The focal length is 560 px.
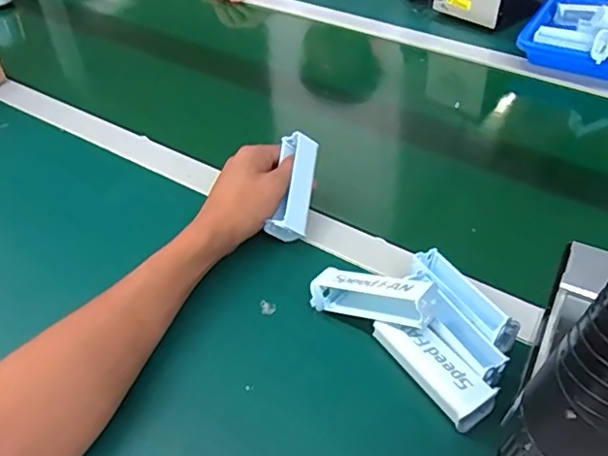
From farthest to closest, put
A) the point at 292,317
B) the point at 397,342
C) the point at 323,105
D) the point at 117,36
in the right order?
1. the point at 323,105
2. the point at 117,36
3. the point at 292,317
4. the point at 397,342

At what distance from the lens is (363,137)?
1572mm

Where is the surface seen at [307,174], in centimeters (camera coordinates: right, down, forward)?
(0.4, -5.2, 53.9)

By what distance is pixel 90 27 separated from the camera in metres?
1.358

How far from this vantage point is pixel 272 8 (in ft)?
3.276

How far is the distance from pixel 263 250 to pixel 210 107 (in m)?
1.054

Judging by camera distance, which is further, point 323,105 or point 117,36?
point 323,105

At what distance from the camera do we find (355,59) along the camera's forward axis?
146.5 cm

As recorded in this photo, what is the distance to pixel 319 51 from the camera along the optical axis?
144.3cm

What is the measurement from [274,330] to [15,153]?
403 millimetres

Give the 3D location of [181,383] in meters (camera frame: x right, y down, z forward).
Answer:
(-0.091, 0.117, 0.423)

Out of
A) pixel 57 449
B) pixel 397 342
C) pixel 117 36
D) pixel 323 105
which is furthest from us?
pixel 323 105

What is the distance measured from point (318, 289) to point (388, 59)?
1.136 meters

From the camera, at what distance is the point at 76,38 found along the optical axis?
4.483 feet

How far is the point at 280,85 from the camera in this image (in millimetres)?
1504

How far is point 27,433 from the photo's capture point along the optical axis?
0.346 metres

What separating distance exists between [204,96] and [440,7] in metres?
0.761

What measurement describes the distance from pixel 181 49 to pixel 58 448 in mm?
1218

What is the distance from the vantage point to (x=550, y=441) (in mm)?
171

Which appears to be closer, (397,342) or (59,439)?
(59,439)

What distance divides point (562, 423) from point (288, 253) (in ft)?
1.221

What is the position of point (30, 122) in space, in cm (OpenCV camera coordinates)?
(-33.3, -12.8, 70.2)

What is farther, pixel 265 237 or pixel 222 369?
pixel 265 237
